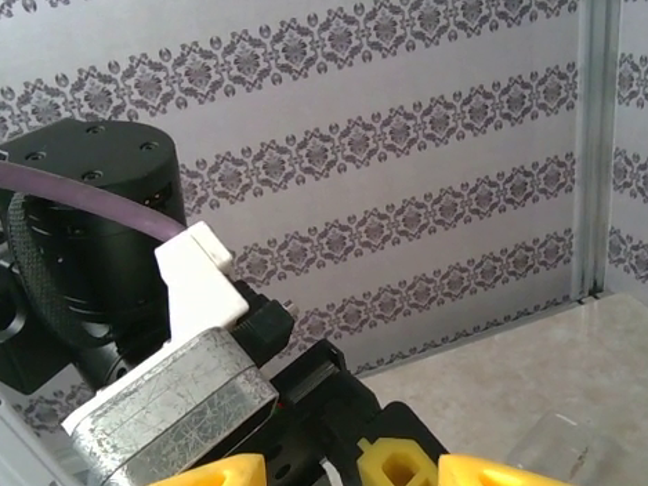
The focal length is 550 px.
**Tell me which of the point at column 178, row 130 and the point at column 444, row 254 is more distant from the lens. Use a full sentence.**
Given the point at column 178, row 130 and the point at column 444, row 254, the farther one from the lens is the point at column 444, row 254.

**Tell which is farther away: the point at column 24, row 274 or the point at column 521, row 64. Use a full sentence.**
Of the point at column 24, row 274 and the point at column 521, row 64, the one farther from the camera is the point at column 521, row 64.

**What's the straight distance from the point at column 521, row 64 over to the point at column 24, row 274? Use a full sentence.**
Taking depth into account, the point at column 521, row 64 and the point at column 24, row 274 are 0.719 metres apart.

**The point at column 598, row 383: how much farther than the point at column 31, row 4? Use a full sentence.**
Depth-wise, the point at column 598, row 383 exceeds the point at column 31, row 4 by 0.116 metres.

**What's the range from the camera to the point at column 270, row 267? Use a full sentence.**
The depth of the point at column 270, row 267 is 0.783 metres.

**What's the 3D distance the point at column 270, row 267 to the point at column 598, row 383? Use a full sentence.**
The distance of the point at column 270, row 267 from the point at column 598, row 383 is about 0.480 metres.

